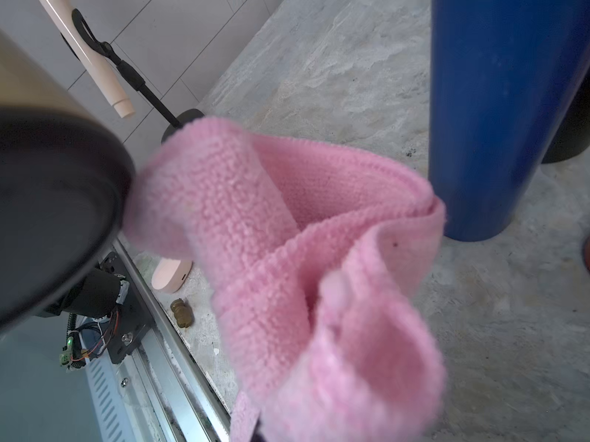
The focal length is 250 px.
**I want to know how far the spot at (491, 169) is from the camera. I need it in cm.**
15.0 cm

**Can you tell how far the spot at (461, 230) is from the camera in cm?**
21.3 cm

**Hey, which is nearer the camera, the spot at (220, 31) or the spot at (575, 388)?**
The spot at (575, 388)

